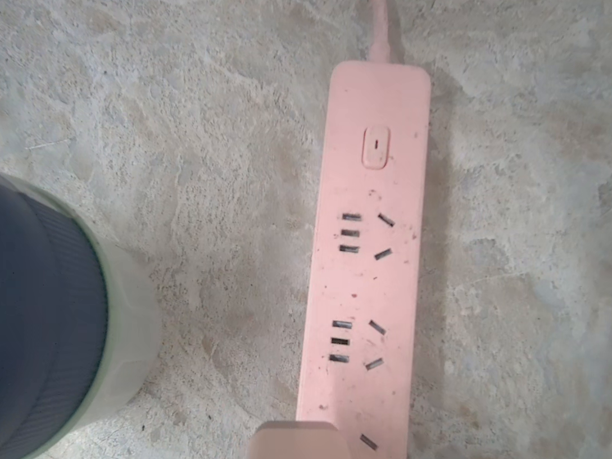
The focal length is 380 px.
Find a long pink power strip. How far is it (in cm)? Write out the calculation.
Location: (366, 242)
Edges: (309, 288), (416, 295)
Apparent size = √((416 − 309)² + (295 − 288)²) = 107 px
Real size ≈ 4.8 cm
Distance = focal length × real size ÷ apparent size = 380 × 4.8 ÷ 107 = 17.0 cm
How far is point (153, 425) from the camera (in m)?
0.183
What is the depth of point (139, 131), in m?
0.203
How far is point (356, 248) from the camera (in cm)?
17.1
